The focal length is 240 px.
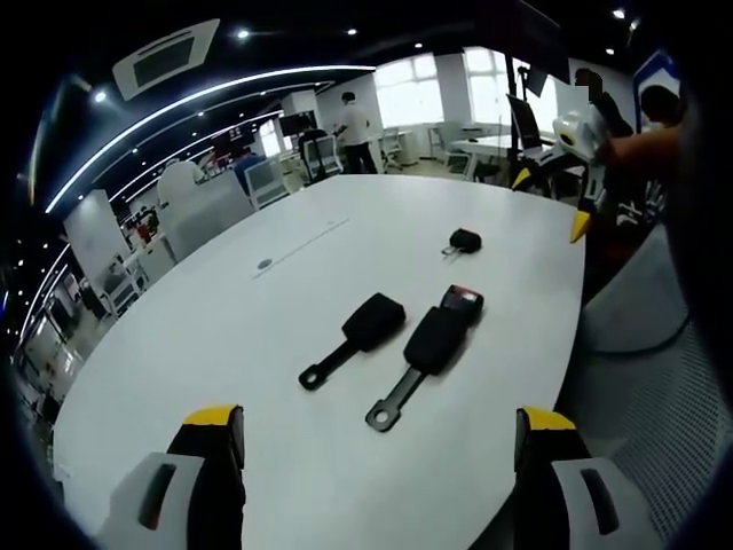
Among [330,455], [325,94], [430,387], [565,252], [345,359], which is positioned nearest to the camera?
[330,455]

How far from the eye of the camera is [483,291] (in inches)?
13.03

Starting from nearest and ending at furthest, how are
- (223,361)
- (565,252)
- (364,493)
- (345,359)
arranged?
1. (364,493)
2. (345,359)
3. (223,361)
4. (565,252)

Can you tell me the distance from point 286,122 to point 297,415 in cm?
372.1

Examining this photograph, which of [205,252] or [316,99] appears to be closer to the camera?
[205,252]

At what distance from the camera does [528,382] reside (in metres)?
0.21

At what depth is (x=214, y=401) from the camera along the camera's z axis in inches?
10.16

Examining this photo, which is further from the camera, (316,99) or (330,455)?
(316,99)

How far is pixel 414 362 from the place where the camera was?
25.3 cm

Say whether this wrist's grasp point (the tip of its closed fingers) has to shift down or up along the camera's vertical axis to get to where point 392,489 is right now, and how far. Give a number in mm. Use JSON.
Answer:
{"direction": "down", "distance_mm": 117}

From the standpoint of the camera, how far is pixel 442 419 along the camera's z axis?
209 mm

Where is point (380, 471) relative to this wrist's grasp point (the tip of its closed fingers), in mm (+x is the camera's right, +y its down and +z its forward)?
(0, 106, 64)

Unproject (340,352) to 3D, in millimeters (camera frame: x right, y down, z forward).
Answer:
(-45, 72, 286)

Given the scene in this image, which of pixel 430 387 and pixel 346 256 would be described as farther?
pixel 346 256

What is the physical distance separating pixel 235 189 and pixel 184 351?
1.03 metres

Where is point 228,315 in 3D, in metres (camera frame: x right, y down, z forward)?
(-0.285, 0.044, 0.400)

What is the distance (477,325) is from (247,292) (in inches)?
16.58

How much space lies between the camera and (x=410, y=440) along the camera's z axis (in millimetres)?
199

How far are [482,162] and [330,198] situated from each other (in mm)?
1980

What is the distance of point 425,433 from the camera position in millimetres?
202

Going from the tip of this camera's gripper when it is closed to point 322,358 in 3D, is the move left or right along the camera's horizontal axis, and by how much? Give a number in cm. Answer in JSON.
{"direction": "left", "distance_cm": 7.3}

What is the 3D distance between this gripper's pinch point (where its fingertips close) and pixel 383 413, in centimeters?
12.6

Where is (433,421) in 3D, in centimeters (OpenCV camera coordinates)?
(5.5, 12.6, 21.0)

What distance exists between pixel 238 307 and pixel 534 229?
0.63 metres

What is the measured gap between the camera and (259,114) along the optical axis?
15.194ft

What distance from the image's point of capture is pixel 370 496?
16.1cm

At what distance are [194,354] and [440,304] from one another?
42.1 centimetres
